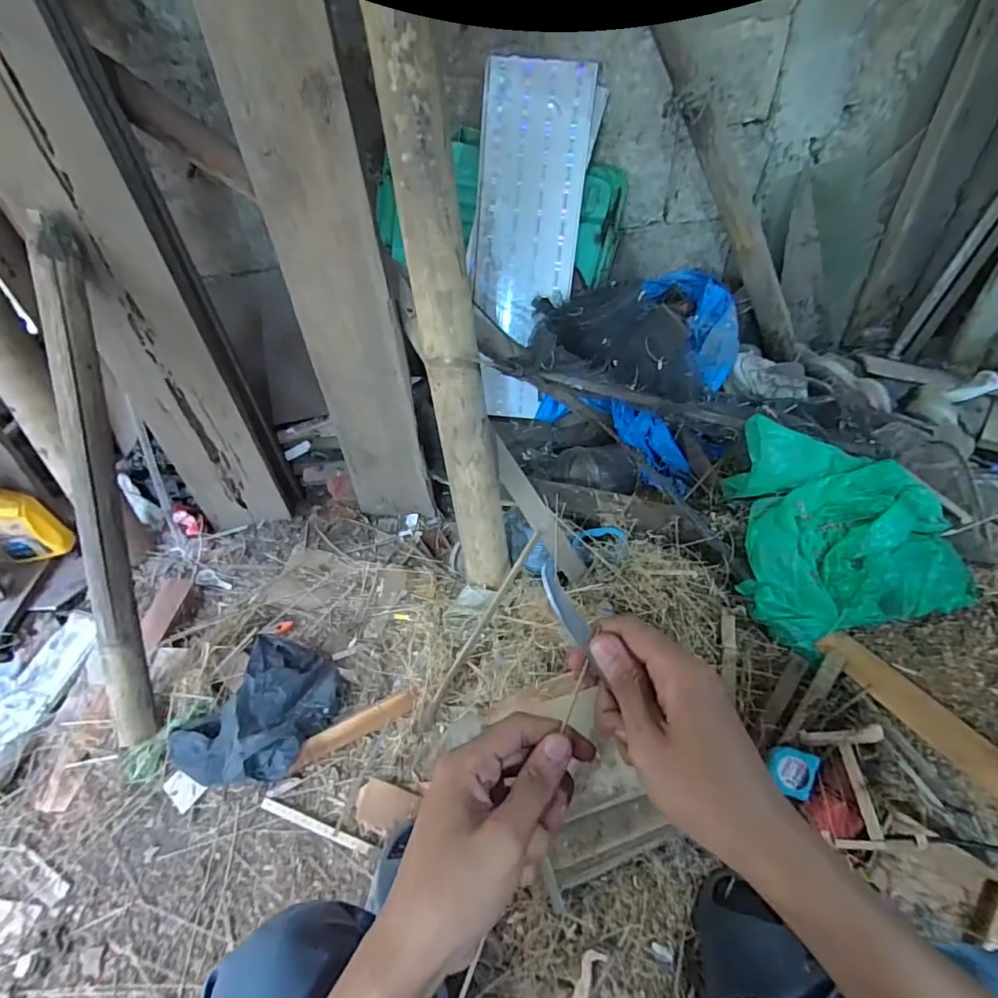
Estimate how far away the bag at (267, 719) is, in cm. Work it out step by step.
Edge pixels: (322, 651), (200, 784)
Actual span: about 28.8 cm
Span in the image = sqrt((322 - 200)^2 + (784 - 651)^2) = 180 px
Focal length: about 510 px
Depth = focal length * actual span / span in the image = 510 * 28.8 / 180 = 81.6 cm
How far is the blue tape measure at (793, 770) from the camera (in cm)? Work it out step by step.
Edge pixels: (793, 746), (793, 800)
Actual span: about 7.0 cm
Span in the image = 800 - 746 = 54 px
Depth = focal length * actual span / span in the image = 510 * 7.0 / 54 = 66.1 cm
